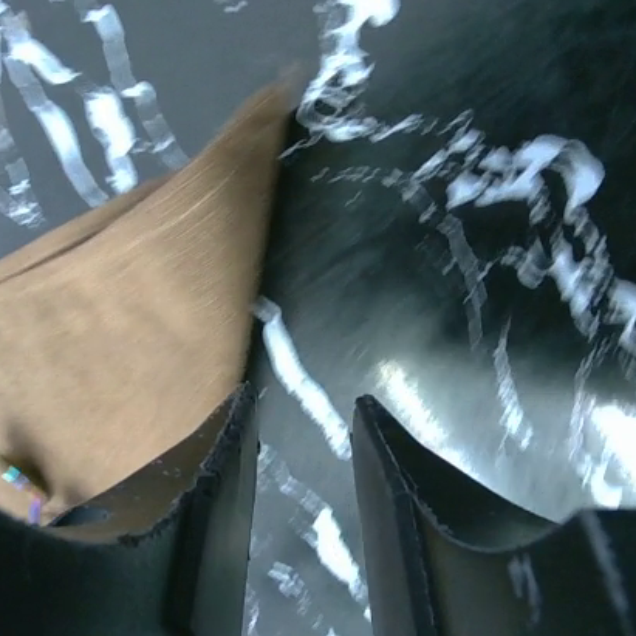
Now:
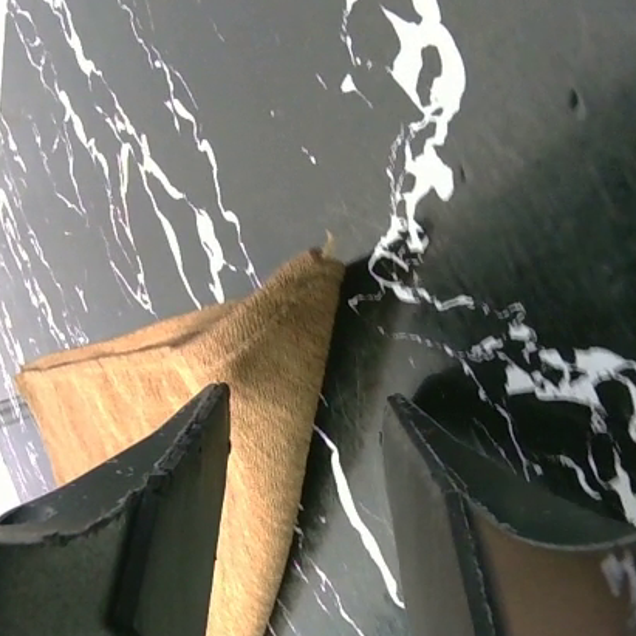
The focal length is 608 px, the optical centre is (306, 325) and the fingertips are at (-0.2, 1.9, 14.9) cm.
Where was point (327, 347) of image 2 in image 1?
[270, 206]
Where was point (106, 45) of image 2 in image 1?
out of view
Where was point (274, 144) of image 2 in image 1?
out of view
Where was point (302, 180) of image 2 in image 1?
[223, 33]
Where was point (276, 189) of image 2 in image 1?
[194, 48]
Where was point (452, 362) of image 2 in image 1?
[391, 193]
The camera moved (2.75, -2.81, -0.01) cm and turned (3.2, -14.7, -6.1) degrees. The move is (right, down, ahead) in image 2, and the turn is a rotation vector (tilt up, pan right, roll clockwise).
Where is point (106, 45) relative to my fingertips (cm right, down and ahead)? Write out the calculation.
Match in image 1: out of view, so can't triangulate
Estimated depth: about 22.6 cm
Right of the camera = (x - centre x) * depth / focal length = (106 - 306) * 22.6 / 608 = -7.4 cm
Down from the camera = (y - centre y) * depth / focal length = (45 - 325) * 22.6 / 608 = -10.4 cm
Offset = (right, down, depth) - fingertips = (-7.4, -10.4, 22.6) - (-0.2, 1.9, 14.9) = (-7.2, -12.3, 7.7) cm
If I closed now, would that point be between the fingertips? no
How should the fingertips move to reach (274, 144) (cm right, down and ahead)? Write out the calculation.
Match in image 1: out of view, so can't triangulate
Estimated depth: about 16.4 cm
Right of the camera = (x - centre x) * depth / focal length = (274 - 306) * 16.4 / 608 = -0.9 cm
Down from the camera = (y - centre y) * depth / focal length = (144 - 325) * 16.4 / 608 = -4.9 cm
Offset = (right, down, depth) - fingertips = (-0.9, -4.9, 16.4) - (-0.2, 1.9, 14.9) = (-0.7, -6.8, 1.5) cm
If I closed now, would that point be between the fingertips? no
